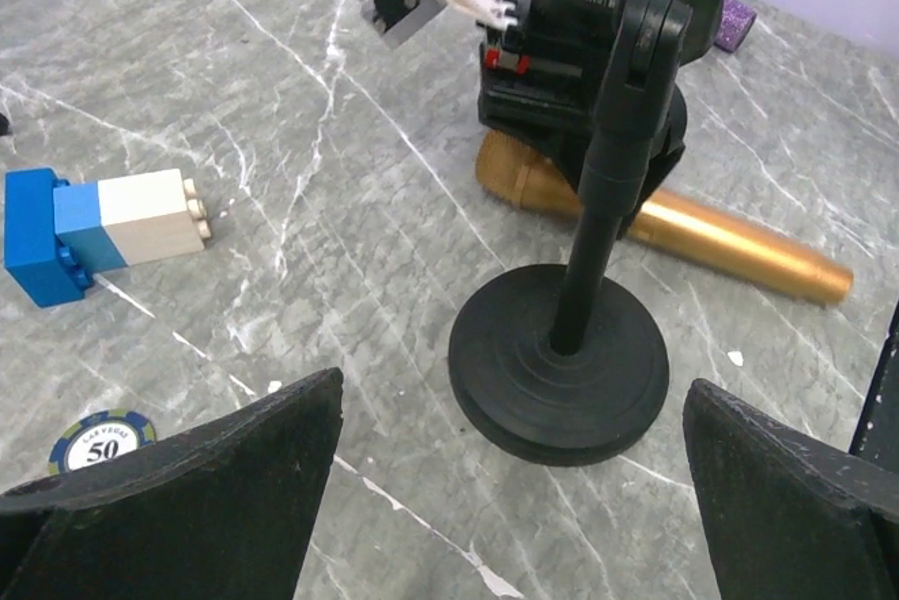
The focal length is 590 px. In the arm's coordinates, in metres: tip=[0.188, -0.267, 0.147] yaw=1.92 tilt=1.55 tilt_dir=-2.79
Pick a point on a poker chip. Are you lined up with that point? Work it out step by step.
Poker chip: pixel (110, 433)
Spot straight below the gripper: (479, 545)
Offset right in the image ≈ -0.167 m
Offset up in the image ≈ 0.037 m
Image right, in the arm's axes = (cos(yaw), sin(yaw)) = (cos(1.92), sin(1.92)) = (-0.342, 0.940)
Image up, in the arm's axes = (-sin(yaw), cos(yaw)) = (-0.940, -0.342)
Move = offset right · image right + offset up · image up = -0.167 · (-0.342, 0.940) + 0.037 · (-0.940, -0.342) = (0.022, -0.170) m
New position = tip + move = (0.188, -0.267) + (0.022, -0.170) = (0.210, -0.437) m
Distance to move = √(0.022² + (-0.170)²) = 0.171 m
Lined up (within 0.02 m)? 0.171 ≥ 0.02, so no
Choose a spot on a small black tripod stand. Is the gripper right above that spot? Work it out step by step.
Small black tripod stand: pixel (559, 362)
Spot straight below the gripper: (479, 545)
Offset right in the image ≈ 0.032 m
Offset up in the image ≈ 0.084 m
Image right, in the arm's axes = (cos(yaw), sin(yaw)) = (cos(1.92), sin(1.92)) = (-0.342, 0.940)
Image up, in the arm's axes = (-sin(yaw), cos(yaw)) = (-0.940, -0.342)
Move = offset right · image right + offset up · image up = 0.032 · (-0.342, 0.940) + 0.084 · (-0.940, -0.342) = (-0.090, 0.001) m
New position = tip + move = (0.188, -0.267) + (-0.090, 0.001) = (0.098, -0.266) m
Distance to move = √((-0.090)² + 0.001²) = 0.090 m
Lined up (within 0.02 m)? 0.090 ≥ 0.02, so no
